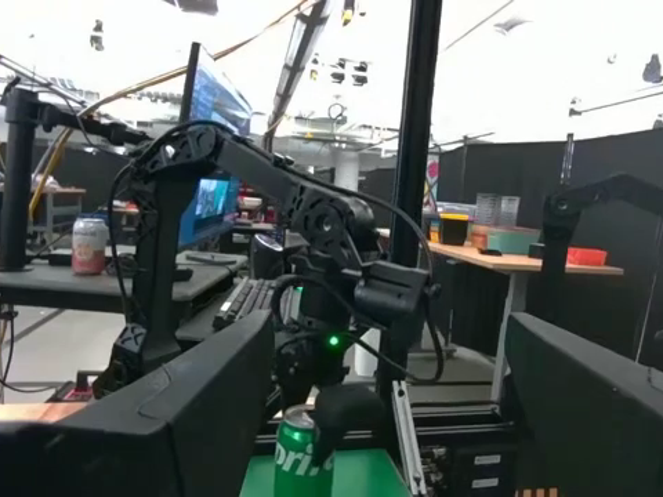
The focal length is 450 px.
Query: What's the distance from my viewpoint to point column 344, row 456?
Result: 63.9 cm
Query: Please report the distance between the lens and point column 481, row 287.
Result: 315.9 cm
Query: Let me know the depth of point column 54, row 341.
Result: 314.1 cm
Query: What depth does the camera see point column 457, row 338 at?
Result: 340.4 cm
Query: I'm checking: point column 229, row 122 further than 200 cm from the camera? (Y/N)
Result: N
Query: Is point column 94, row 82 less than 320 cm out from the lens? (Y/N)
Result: N
